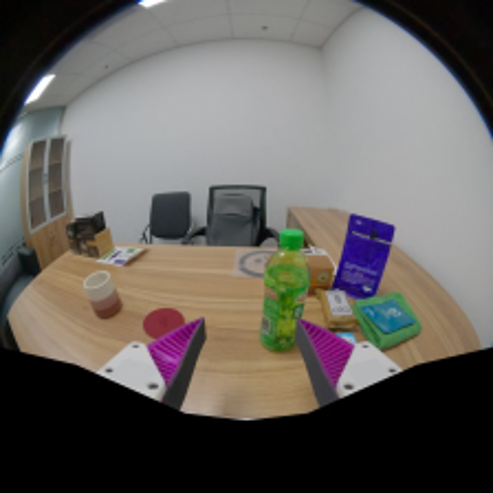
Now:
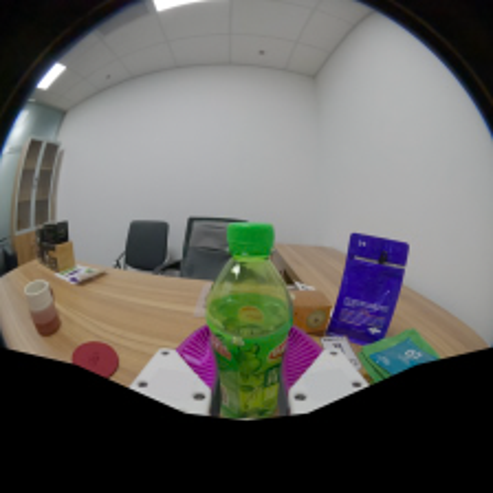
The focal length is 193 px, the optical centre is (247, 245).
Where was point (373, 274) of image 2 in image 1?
[366, 246]
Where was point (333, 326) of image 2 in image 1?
[336, 283]
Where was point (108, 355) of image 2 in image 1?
[175, 316]
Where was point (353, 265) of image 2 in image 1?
[351, 238]
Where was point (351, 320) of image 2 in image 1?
[349, 279]
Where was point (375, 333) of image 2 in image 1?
[367, 291]
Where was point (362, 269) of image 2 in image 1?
[358, 242]
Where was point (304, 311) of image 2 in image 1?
[314, 271]
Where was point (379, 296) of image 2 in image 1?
[371, 263]
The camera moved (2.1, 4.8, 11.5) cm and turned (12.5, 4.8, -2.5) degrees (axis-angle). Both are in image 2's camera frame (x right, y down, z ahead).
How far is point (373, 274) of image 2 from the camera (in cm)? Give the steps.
In image 1: (366, 246)
Lens distortion: too large to triangulate
Depth: about 27.5 cm
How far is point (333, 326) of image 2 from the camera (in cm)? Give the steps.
In image 1: (336, 283)
Lens distortion: too large to triangulate
Depth: about 30.8 cm
